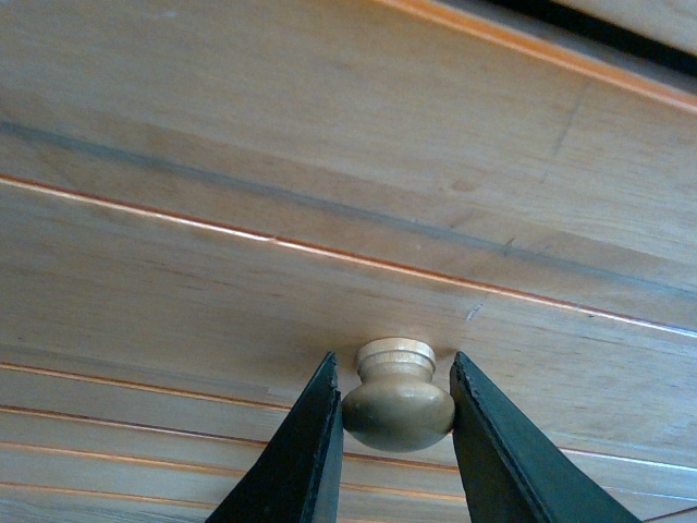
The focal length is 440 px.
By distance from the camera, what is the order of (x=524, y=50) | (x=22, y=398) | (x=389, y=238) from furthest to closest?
1. (x=22, y=398)
2. (x=389, y=238)
3. (x=524, y=50)

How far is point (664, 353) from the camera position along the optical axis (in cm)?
9.7

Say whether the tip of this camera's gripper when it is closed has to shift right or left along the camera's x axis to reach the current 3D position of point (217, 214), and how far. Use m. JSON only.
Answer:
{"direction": "left", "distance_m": 0.029}

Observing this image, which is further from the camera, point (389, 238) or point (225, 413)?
point (225, 413)

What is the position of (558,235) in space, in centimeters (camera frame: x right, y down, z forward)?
(3.4, -0.5, 7.1)

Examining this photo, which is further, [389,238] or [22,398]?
[22,398]

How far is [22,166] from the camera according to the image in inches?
2.51

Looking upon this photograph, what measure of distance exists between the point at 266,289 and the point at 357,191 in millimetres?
29

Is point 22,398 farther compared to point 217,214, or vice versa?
point 22,398

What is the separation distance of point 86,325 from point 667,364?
0.133 m

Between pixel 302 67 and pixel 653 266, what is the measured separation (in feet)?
0.224

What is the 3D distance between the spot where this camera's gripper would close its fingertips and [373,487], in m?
0.113

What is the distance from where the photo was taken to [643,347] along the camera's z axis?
9.6cm

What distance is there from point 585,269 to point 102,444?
167mm

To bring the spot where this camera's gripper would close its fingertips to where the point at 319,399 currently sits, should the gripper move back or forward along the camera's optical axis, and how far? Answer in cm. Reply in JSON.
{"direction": "back", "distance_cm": 2.0}

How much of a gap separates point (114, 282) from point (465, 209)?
2.59 inches

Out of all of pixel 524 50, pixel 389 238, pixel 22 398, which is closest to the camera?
pixel 524 50

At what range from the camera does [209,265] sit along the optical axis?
78 mm

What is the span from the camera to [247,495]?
0.198 feet

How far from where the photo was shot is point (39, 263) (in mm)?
79

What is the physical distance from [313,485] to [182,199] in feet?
0.155

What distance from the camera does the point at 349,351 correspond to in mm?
99

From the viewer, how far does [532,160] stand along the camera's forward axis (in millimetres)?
61

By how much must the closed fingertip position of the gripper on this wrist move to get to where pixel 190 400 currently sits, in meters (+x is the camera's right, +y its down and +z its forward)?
(-0.054, 0.016, 0.024)

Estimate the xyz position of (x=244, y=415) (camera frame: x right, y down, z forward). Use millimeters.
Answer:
(-32, 45, 131)

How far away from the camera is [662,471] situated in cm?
15.9

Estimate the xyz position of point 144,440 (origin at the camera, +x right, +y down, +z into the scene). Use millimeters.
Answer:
(-73, 62, 152)
